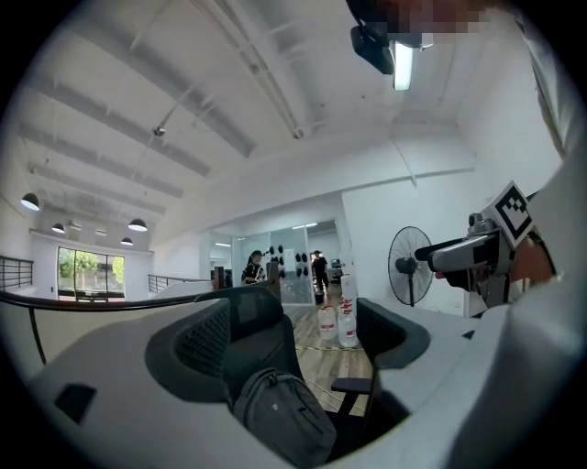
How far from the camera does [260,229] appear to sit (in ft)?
14.944

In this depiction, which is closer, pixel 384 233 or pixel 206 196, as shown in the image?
pixel 384 233

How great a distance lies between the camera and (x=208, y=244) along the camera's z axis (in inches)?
139.14

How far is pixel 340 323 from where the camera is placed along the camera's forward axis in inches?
65.97

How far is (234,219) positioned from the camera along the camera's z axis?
2.601 metres

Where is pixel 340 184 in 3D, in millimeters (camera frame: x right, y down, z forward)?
(634, -686, 1863)

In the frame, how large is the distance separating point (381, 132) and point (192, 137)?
343.0 centimetres

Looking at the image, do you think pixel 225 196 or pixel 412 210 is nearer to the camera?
pixel 412 210

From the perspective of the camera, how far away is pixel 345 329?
1.600 metres

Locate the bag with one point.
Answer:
(284, 417)

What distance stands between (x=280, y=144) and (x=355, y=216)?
2008 millimetres

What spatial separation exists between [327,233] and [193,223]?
4.403m

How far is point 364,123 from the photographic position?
1.848m

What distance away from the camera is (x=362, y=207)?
1743 mm

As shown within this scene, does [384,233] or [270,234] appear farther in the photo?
[270,234]

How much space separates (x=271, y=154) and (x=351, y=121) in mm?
1609

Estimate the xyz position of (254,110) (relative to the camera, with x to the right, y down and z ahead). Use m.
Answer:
(-0.679, -2.007, 1.782)

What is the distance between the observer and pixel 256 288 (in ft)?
1.654
